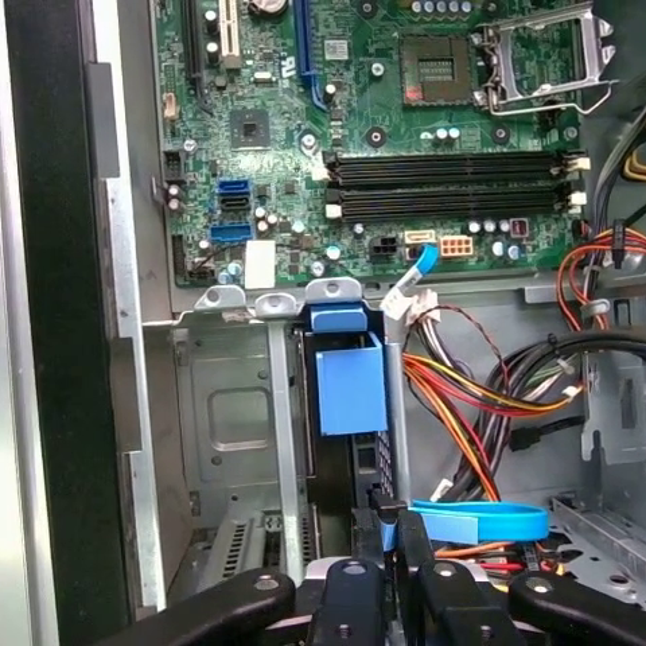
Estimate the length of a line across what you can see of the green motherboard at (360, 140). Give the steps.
Real size ≈ 24.5 cm
Edge pixels: (162, 143), (578, 137)
Size in the image = √((578 − 162)² + (143 − 137)²) = 416 px
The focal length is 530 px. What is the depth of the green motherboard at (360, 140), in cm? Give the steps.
Distance from the camera = focal length × real size ÷ size in the image = 530 × 24.5 ÷ 416 = 31.2 cm
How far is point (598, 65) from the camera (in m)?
0.30
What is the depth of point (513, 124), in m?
0.32
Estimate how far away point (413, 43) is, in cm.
31.1
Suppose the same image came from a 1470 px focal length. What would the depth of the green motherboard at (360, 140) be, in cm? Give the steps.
Distance from the camera = focal length × real size ÷ size in the image = 1470 × 24.5 ÷ 416 = 86.6 cm
